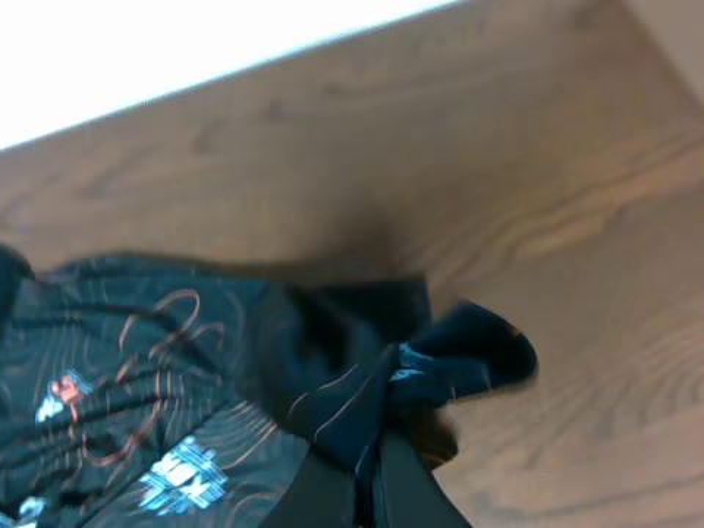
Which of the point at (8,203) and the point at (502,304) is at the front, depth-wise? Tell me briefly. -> Looks like the point at (502,304).
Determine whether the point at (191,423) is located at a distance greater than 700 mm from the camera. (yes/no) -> no
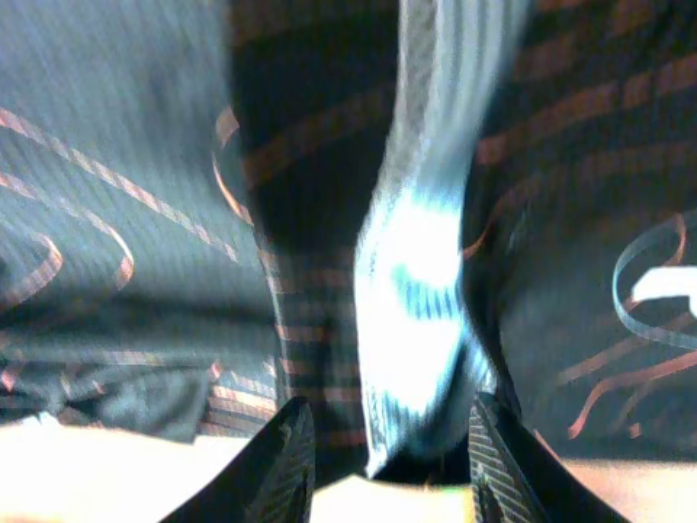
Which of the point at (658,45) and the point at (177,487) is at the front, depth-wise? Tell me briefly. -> Looks like the point at (658,45).
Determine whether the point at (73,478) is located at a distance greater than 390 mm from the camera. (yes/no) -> no
